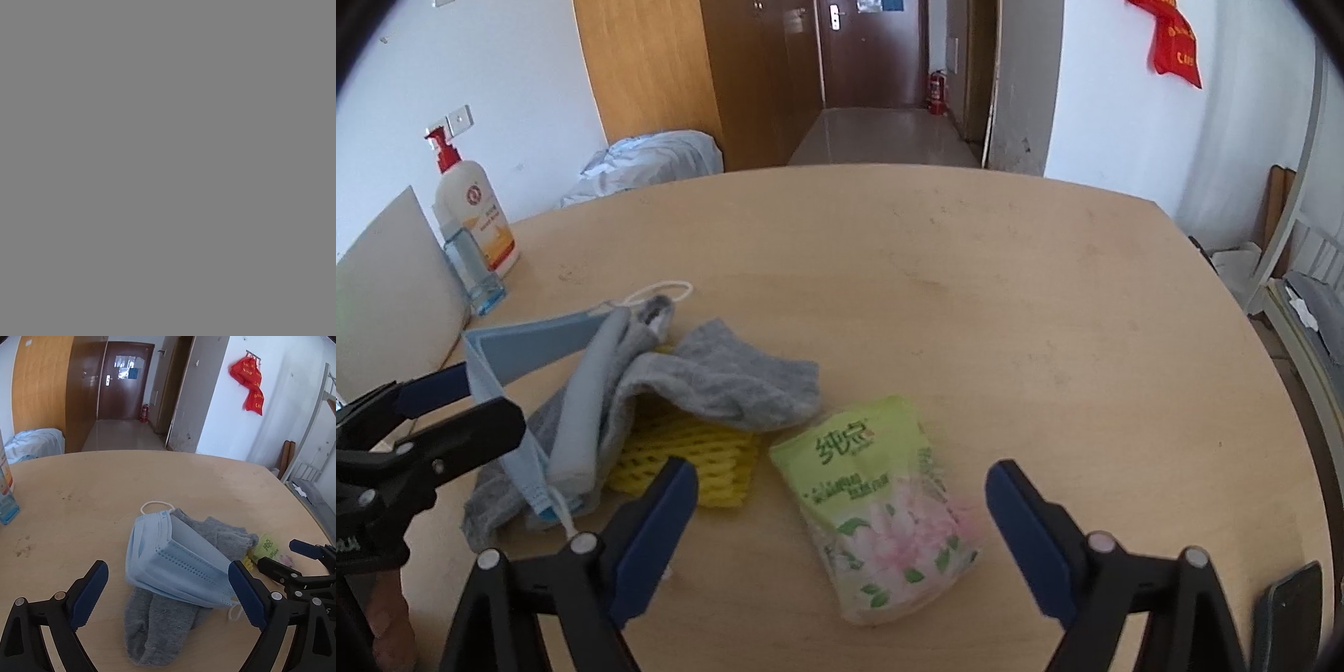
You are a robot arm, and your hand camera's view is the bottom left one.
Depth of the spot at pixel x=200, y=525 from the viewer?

17.1 cm.

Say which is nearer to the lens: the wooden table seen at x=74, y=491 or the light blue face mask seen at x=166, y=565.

The light blue face mask.

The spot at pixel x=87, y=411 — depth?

196.8 cm.

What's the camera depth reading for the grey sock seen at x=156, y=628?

9.9 cm.

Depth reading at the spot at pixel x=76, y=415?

140.5 cm.

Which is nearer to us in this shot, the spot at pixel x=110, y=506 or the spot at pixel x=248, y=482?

The spot at pixel x=110, y=506.

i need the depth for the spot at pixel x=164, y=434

275.5 cm.

